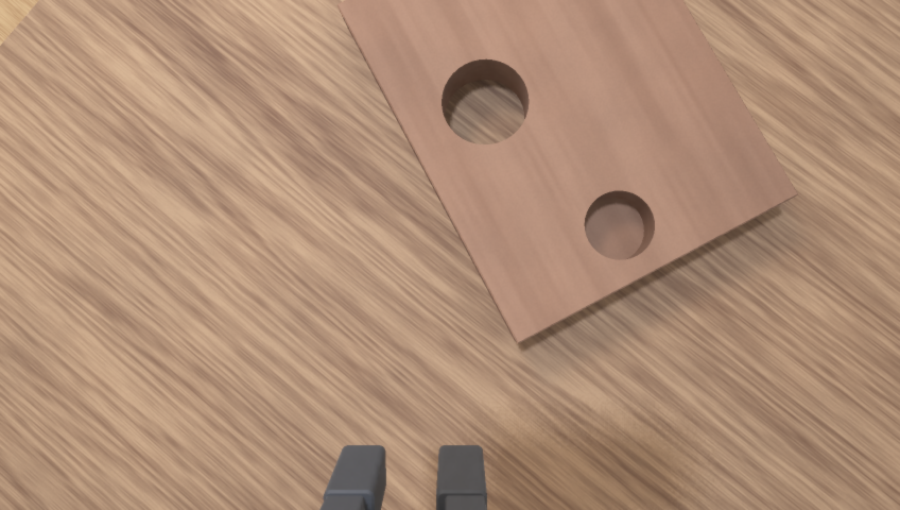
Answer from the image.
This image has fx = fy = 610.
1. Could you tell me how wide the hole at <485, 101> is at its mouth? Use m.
0.032
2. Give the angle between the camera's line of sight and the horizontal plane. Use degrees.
85
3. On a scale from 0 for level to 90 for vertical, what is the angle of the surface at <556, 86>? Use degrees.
0
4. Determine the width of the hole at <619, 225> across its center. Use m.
0.025
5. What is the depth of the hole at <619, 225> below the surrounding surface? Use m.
0.014
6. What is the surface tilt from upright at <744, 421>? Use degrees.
90
